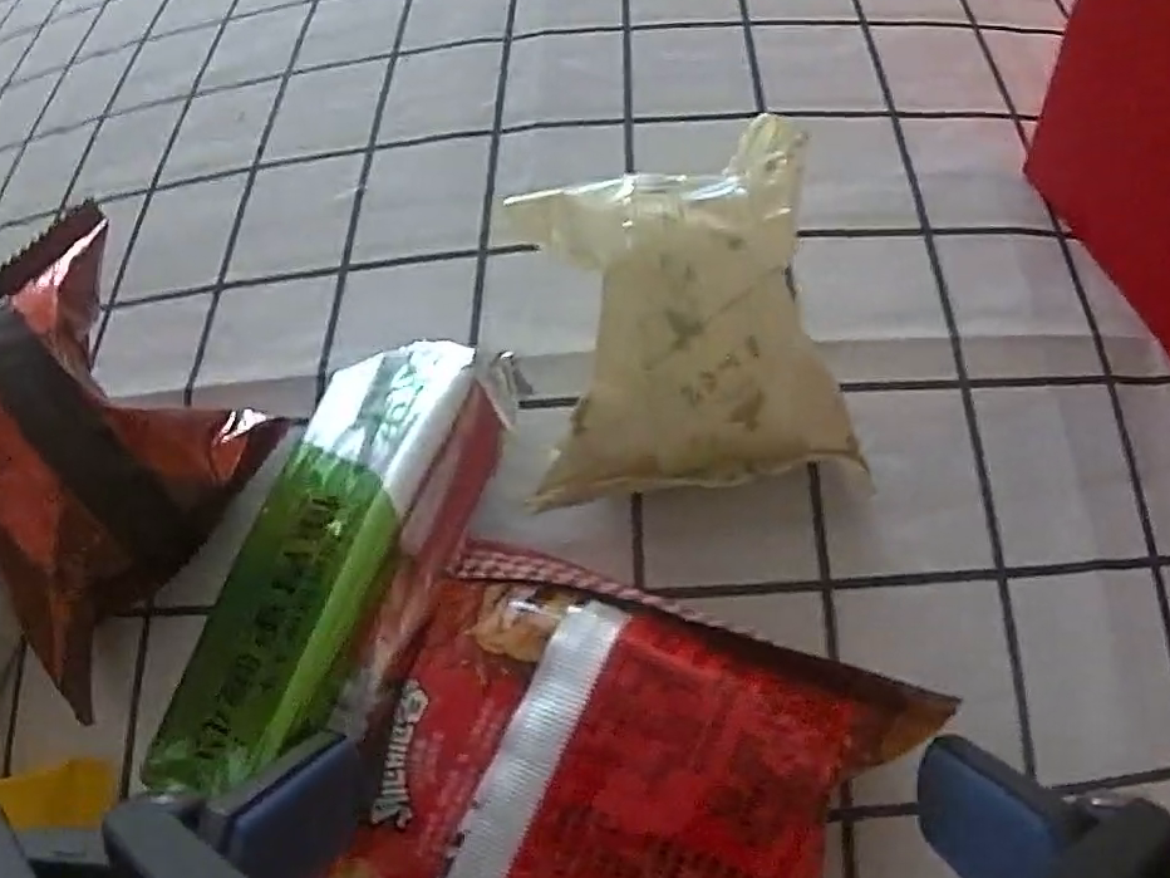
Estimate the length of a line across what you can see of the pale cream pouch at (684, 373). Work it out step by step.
Real span ≈ 6.1 cm
Edge pixels: (660, 175), (698, 483)
Span in pixels = √((698 − 660)² + (483 − 175)²) = 310 px
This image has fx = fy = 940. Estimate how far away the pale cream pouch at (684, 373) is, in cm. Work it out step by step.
Distance from the camera = focal length × real span ÷ span in pixels = 940 × 6.1 ÷ 310 = 18.5 cm
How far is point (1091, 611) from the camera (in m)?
0.183
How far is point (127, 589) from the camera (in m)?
0.174
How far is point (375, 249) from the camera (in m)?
0.234
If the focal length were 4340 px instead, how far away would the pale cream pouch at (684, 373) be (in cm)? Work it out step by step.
Distance from the camera = focal length × real span ÷ span in pixels = 4340 × 6.1 ÷ 310 = 85.4 cm
